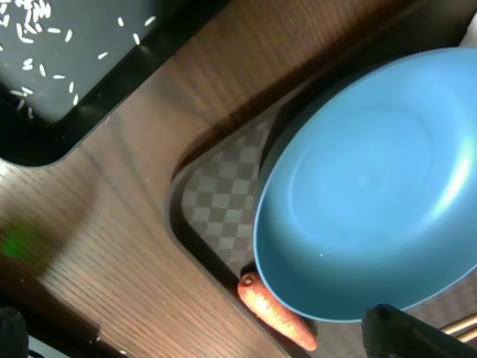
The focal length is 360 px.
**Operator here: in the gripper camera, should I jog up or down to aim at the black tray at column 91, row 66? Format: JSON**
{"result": "up"}

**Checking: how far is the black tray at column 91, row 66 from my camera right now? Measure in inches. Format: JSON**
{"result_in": 7.7}

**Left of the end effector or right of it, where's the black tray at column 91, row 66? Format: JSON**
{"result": "left"}

